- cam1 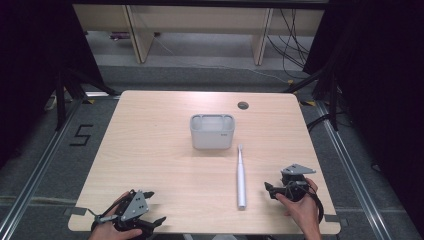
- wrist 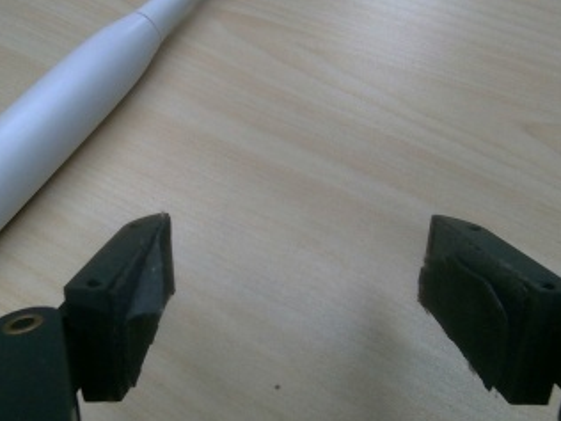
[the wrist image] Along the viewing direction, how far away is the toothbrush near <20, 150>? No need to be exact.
13 cm.
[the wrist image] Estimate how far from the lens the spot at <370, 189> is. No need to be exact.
15 cm.
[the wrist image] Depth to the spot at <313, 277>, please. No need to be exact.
13 cm.
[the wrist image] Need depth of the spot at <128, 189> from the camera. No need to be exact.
14 cm.
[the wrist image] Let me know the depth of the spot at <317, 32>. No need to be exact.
19 cm.
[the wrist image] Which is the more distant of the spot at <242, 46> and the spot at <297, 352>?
The spot at <242, 46>.
